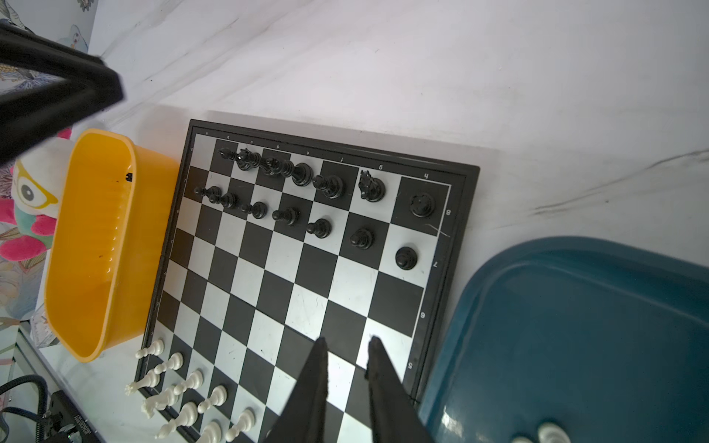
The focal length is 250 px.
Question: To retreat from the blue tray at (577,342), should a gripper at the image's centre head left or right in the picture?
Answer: Left

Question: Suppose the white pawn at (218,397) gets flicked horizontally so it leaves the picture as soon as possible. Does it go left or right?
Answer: Left

